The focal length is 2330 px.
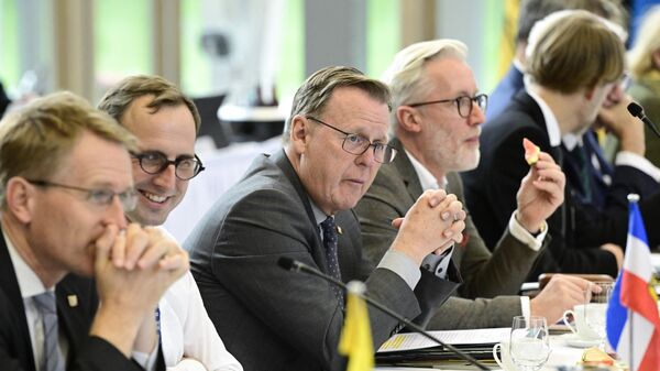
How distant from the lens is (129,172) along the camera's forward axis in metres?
3.78

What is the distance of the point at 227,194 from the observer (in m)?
5.16

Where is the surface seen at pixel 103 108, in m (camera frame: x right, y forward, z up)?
(-0.46, 4.72, 0.16)

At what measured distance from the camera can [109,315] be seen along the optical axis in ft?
11.9

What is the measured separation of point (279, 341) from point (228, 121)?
8.45 metres

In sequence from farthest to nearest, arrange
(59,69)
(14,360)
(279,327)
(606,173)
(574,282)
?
(59,69)
(606,173)
(574,282)
(279,327)
(14,360)

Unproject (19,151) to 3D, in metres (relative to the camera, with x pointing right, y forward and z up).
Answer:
(-0.48, 3.62, 0.05)

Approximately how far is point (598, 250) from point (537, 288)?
976 mm

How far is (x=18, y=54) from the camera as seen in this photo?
58.5 feet

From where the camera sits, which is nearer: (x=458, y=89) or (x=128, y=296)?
(x=128, y=296)

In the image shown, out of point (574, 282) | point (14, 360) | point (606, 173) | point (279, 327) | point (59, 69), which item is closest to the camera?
point (14, 360)

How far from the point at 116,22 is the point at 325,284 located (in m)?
13.3

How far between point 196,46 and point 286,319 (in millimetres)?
13020

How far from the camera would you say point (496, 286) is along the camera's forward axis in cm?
671

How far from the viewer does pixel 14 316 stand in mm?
3644

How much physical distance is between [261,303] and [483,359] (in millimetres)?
514

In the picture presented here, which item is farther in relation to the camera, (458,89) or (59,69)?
(59,69)

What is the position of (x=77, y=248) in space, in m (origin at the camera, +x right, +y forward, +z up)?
(-0.40, 3.66, -0.10)

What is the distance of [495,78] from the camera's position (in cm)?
1404

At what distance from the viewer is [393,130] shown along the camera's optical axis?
6589mm

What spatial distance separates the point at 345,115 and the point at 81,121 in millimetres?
1634

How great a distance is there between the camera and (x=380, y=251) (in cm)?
594

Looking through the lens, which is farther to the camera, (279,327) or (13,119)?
(279,327)
